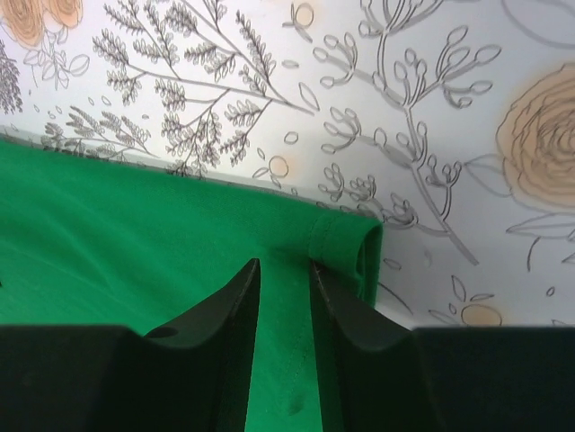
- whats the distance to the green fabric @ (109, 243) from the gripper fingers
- ~14.5 centimetres
